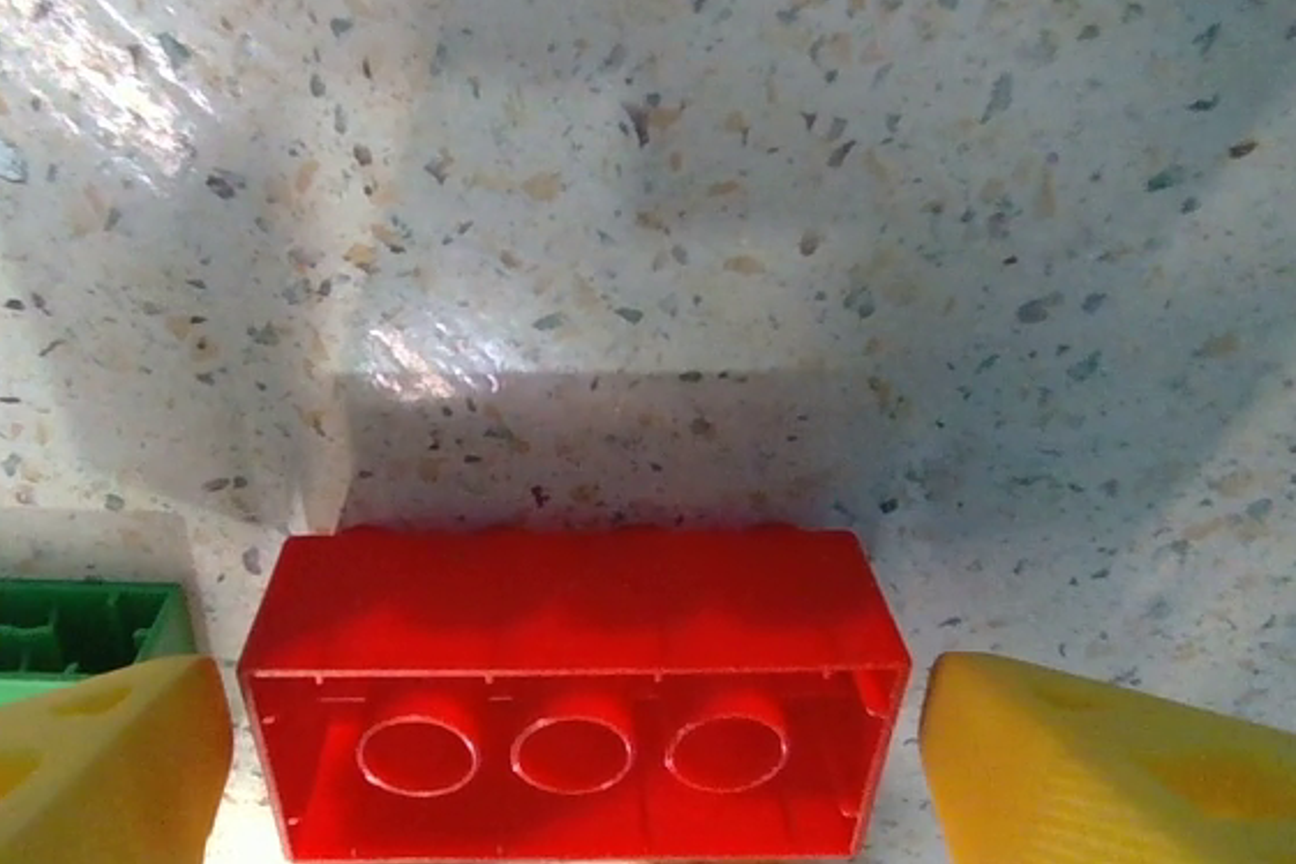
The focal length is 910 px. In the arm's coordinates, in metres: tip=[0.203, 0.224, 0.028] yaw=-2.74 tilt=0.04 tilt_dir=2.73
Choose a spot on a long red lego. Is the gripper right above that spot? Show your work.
Long red lego: pixel (578, 613)
Spot straight below the gripper: (573, 700)
Offset right in the picture ≈ 0.000 m
Offset up in the picture ≈ 0.009 m
Picture right, in the arm's axes = (cos(yaw), sin(yaw)) = (cos(-2.74), sin(-2.74)) = (-0.920, -0.391)
Picture up, in the arm's axes = (-sin(yaw), cos(yaw)) = (0.391, -0.920)
Move = offset right × picture right + offset up × picture up = 0.000 × (-0.920, -0.391) + 0.009 × (0.391, -0.920) = (0.004, -0.008) m
Target = tip + move = (0.203, 0.224) + (0.004, -0.008) = (0.207, 0.216) m
Distance to move = √(0.004² + (-0.008)²) = 0.009 m
Lined up (within 0.02 m)? 0.009 < 0.02, so yes
